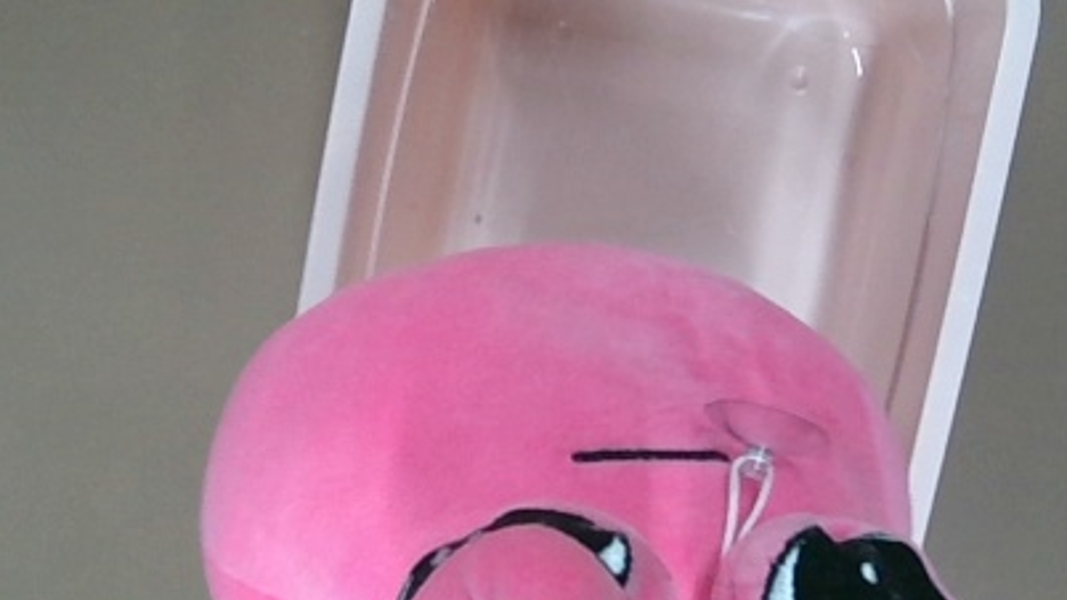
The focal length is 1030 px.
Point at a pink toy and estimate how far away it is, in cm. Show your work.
Pixel: (548, 460)
Endpoints: (211, 467), (930, 574)
Apparent size = sqrt((930 - 211)^2 + (574 - 467)^2) = 727 px
Physical size ≈ 15.2 cm
Depth = focal length * physical size / apparent size = 1030 * 15.2 / 727 = 21.5 cm
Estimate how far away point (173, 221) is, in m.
0.509
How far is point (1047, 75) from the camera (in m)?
0.494
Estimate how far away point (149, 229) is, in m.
0.510
